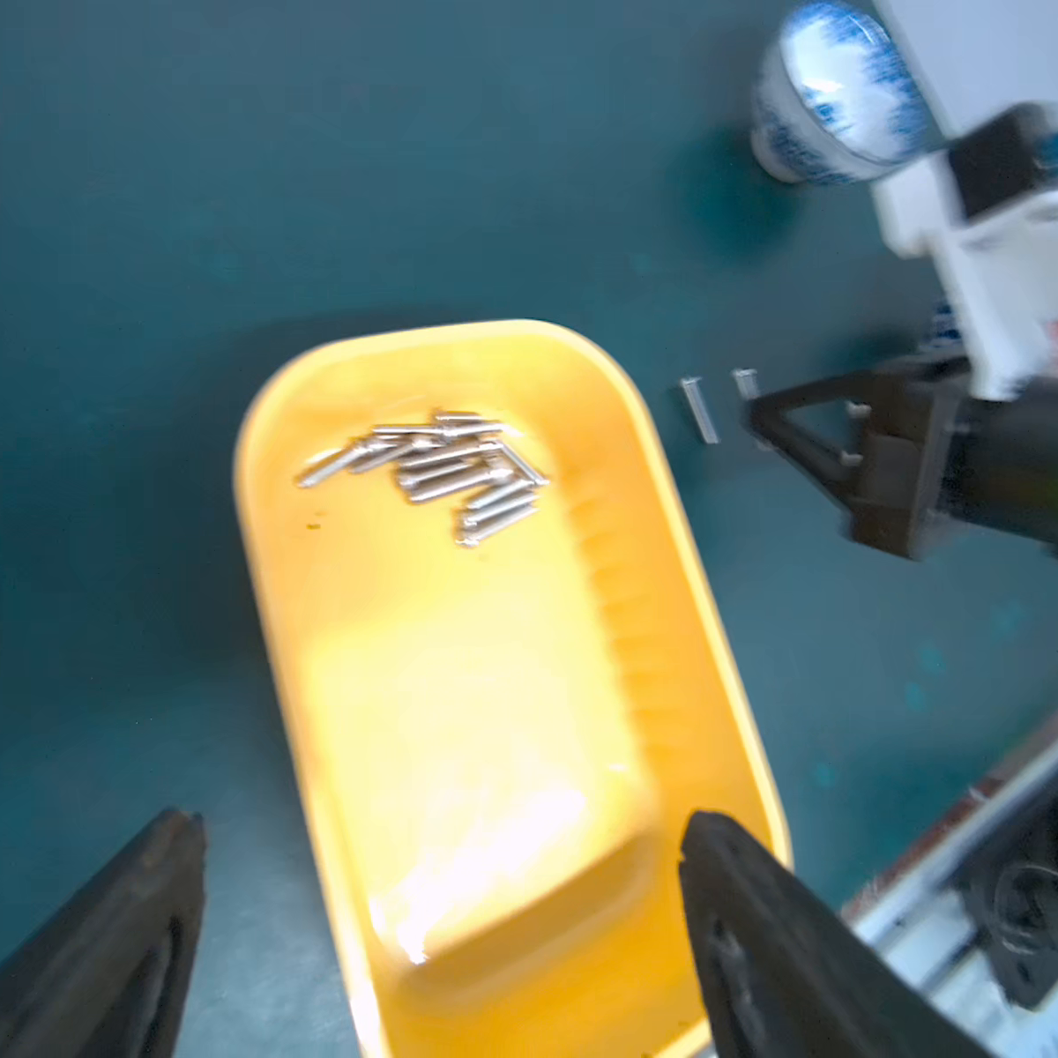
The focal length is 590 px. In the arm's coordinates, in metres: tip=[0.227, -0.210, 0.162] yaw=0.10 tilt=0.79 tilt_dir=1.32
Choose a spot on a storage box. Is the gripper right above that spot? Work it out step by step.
Storage box: at (662, 567)
Where the gripper would land: (322, 754)
Offset right in the image ~ 0.128 m
Offset up in the image ~ 0.069 m
Image right, in the arm's axes = (cos(yaw), sin(yaw)) = (cos(0.10), sin(0.10)) = (0.995, 0.100)
Image up, in the arm's axes = (-sin(yaw), cos(yaw)) = (-0.100, 0.995)
Move = offset right * image right + offset up * image up = 0.128 * (0.995, 0.100) + 0.069 * (-0.100, 0.995) = (0.120, 0.081) m
Goal = tip + move = (0.227, -0.210) + (0.120, 0.081) = (0.347, -0.129) m
Length of the move = sqrt(0.120**2 + 0.081**2) = 0.145 m
Lined up (within 0.02 m)? 0.145 >= 0.02, so no
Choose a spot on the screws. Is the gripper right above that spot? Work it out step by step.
Screws: at (422, 466)
Where the gripper would land: (322, 754)
Offset right in the image ~ 0.038 m
Offset up in the image ~ 0.114 m
Image right, in the arm's axes = (cos(yaw), sin(yaw)) = (cos(0.10), sin(0.10)) = (0.995, 0.100)
Image up, in the arm's axes = (-sin(yaw), cos(yaw)) = (-0.100, 0.995)
Move = offset right * image right + offset up * image up = 0.038 * (0.995, 0.100) + 0.114 * (-0.100, 0.995) = (0.026, 0.117) m
Goal = tip + move = (0.227, -0.210) + (0.026, 0.117) = (0.253, -0.093) m
Length of the move = sqrt(0.026**2 + 0.117**2) = 0.120 m
Lined up (within 0.02 m)? 0.120 >= 0.02, so no
